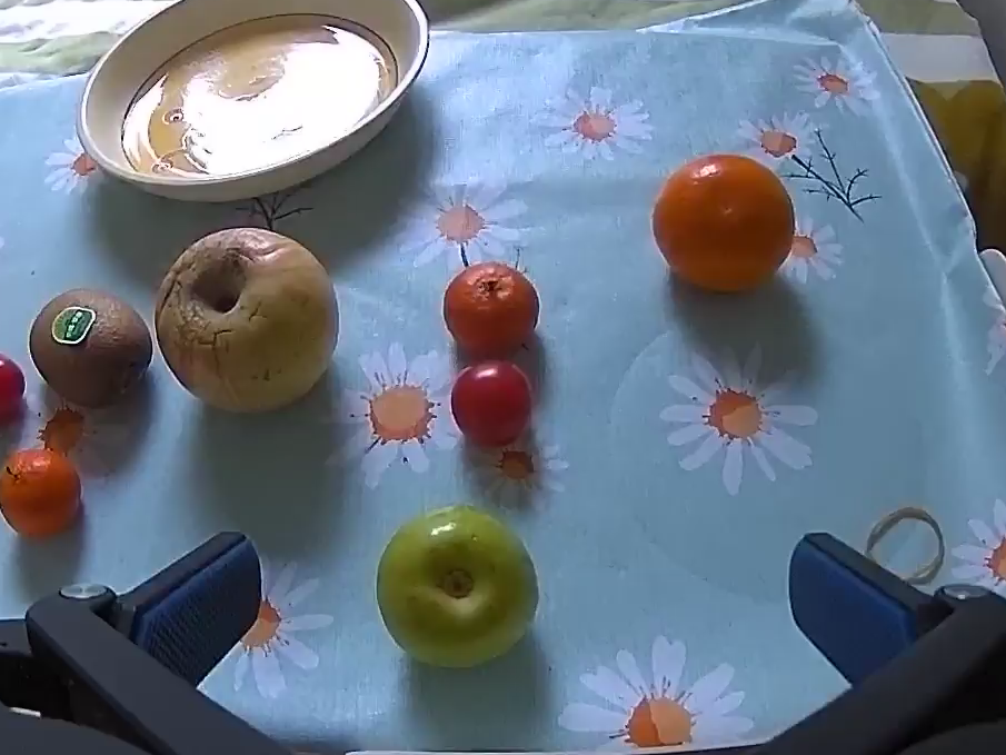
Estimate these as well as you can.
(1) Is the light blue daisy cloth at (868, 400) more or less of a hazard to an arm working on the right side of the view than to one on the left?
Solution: more
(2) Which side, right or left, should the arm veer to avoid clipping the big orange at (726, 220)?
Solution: left
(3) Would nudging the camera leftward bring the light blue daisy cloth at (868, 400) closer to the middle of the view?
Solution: no
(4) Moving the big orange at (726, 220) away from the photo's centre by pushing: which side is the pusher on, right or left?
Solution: left
